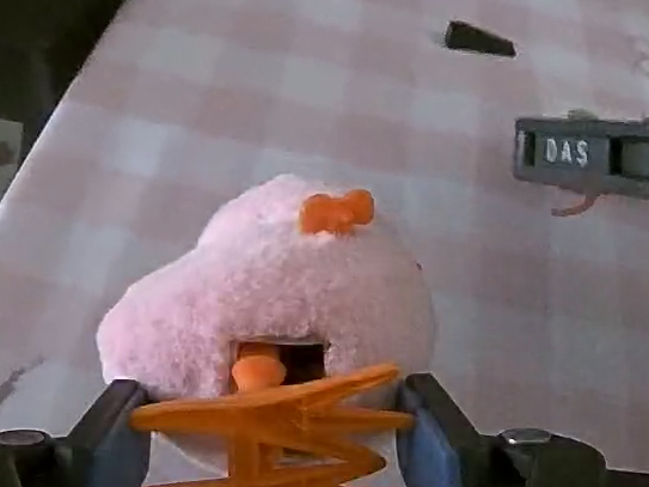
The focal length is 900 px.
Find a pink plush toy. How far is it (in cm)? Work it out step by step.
Position in the image: (291, 277)
Endpoints: (116, 304), (417, 264)
Apparent span = sqrt((417 - 116)^2 + (304 - 264)^2) = 304 px
True span: about 5.3 cm
Depth = focal length * true span / apparent span = 900 * 5.3 / 304 = 15.7 cm
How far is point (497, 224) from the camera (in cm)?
30.7
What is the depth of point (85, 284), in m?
0.266
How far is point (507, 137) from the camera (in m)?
0.339
